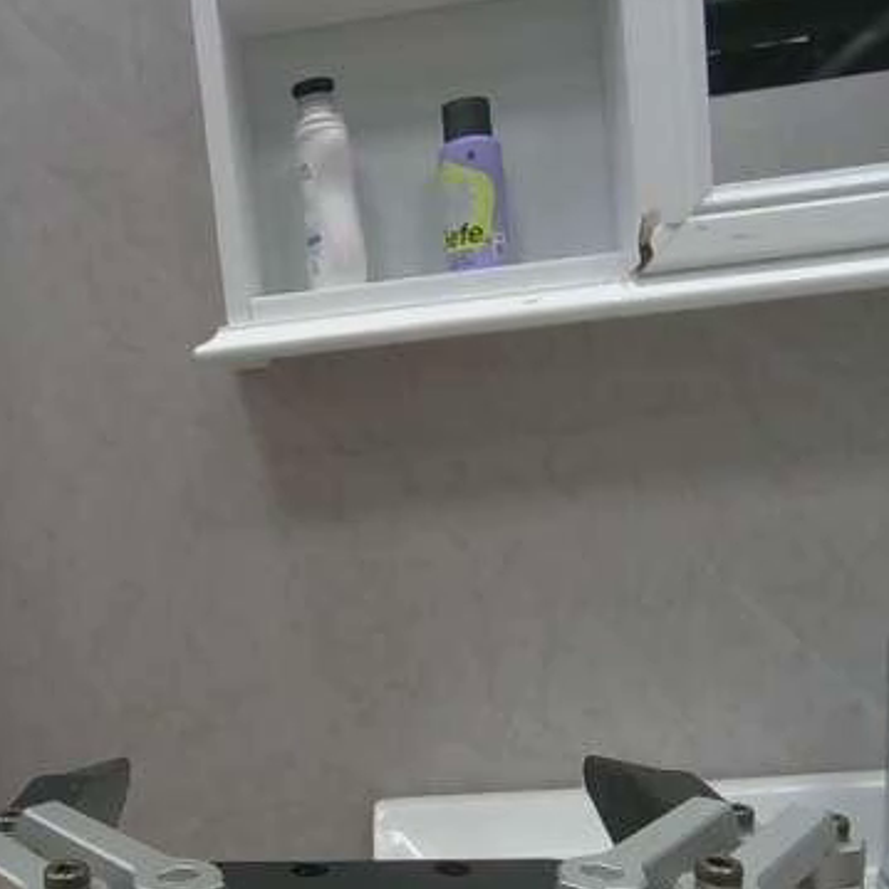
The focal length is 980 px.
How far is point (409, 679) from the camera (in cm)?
79.8
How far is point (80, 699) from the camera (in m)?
0.843
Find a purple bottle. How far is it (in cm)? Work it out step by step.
Position in the image: (471, 154)
Edges: (465, 97), (478, 268)
Size in pixels = sqrt((478 - 465)^2 + (268 - 97)^2) = 171 px
Physical size ≈ 11.7 cm
Depth = focal length * physical size / size in pixels = 980 * 11.7 / 171 = 67.1 cm
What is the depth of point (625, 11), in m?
0.602
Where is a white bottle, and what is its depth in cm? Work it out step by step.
Position in the image: (335, 241)
Edges: (314, 77), (340, 284)
Size in pixels = sqrt((340 - 314)^2 + (284 - 77)^2) = 209 px
Physical size ≈ 14.4 cm
Depth = focal length * physical size / size in pixels = 980 * 14.4 / 209 = 67.5 cm
